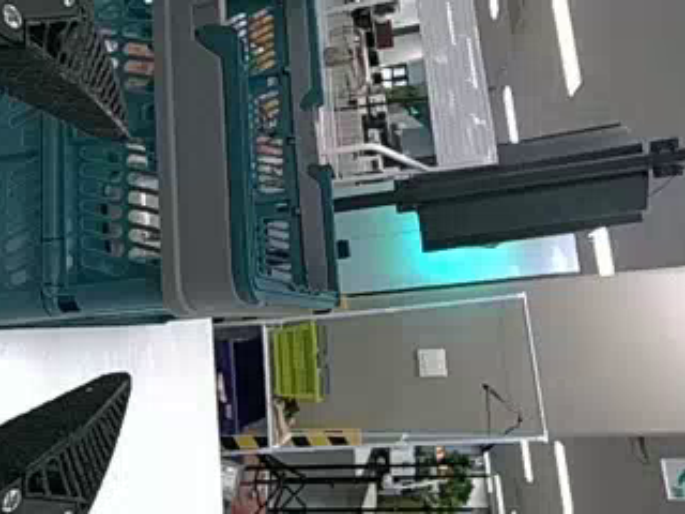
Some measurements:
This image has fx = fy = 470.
Which is farther out, the surface at [253, 328] or the basket located at [195, 170]?

the surface at [253, 328]

How much farther than the surface at [315, 191] is the surface at [544, 311] from the camera? No need to be exact.

1.6 m

Depth reading at the surface at [435, 108]? No need to be exact.

1.6 m

How far from the camera would you say the surface at [525, 356] is? No need to be exact.

2.2 m

Quick one: depth of the surface at [609, 380]? No need to be exact.

2.1 m

Say the depth of the surface at [144, 478]. No need to be exact.

0.5 m

